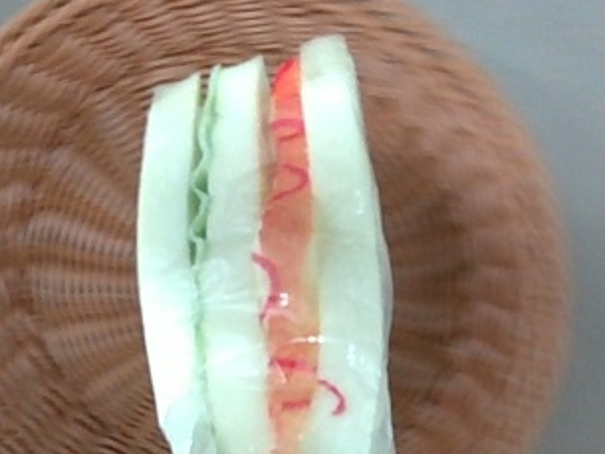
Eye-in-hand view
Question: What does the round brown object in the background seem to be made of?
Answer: Woven wicker

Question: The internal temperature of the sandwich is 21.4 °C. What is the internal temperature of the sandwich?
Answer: The internal temperature of the sandwich is 21.4 °C.

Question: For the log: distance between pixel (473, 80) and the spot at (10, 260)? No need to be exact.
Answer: 9 inches

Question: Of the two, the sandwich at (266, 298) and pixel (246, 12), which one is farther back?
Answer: pixel (246, 12)

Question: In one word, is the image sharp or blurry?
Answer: Blurry

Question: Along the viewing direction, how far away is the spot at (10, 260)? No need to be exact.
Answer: 15 inches

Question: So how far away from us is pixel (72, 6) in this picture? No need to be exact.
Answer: 12 inches

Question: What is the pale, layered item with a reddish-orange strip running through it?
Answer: A sandwich

